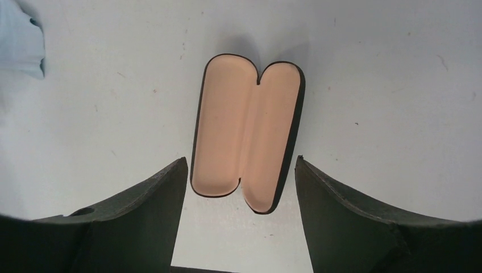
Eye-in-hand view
Tell me how far the end effector's fingertips are from the case near x=247, y=131. Answer: 13.8 cm
